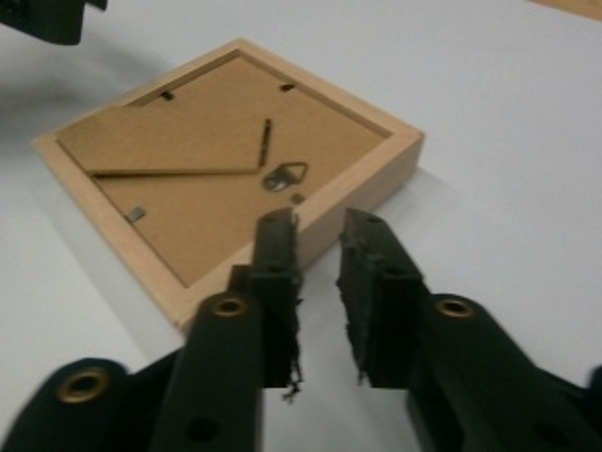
Input: Which of pixel x=367, y=232 or pixel x=21, y=307 is the shorter distance from the camera? Tell me briefly.
Output: Depth-wise, of pixel x=367, y=232 and pixel x=21, y=307, the nearer is pixel x=367, y=232.
Input: How far does pixel x=565, y=106 lie from the point of view of this shot? Tell me briefly.
Output: The z-distance from the camera to pixel x=565, y=106 is 22.5 centimeters.
Input: closer one? pixel x=100, y=268 / pixel x=550, y=434
Tell me briefly.
Output: Comparing pixel x=100, y=268 and pixel x=550, y=434, the smaller distance from the camera belongs to pixel x=550, y=434.
Input: Roughly how far is pixel x=565, y=106 from pixel x=367, y=232 in the actual scene? Tell me briefly.
Output: The real-world distance between pixel x=565, y=106 and pixel x=367, y=232 is approximately 20.1 centimeters.
Input: closest to cam between pixel x=256, y=87 and pixel x=578, y=377? Tell me briefly.
Output: In the depth comparison of pixel x=256, y=87 and pixel x=578, y=377, the closer one is pixel x=578, y=377.
Input: I want to know how far pixel x=256, y=87 is from pixel x=578, y=377. Tell me briefly.
Output: The distance from pixel x=256, y=87 to pixel x=578, y=377 is 17.1 centimeters.
